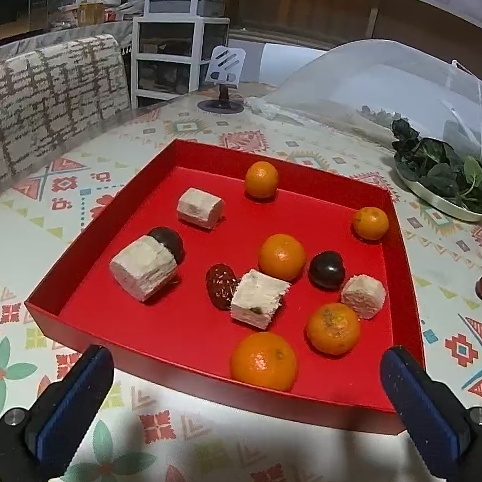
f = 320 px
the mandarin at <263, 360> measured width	4cm.
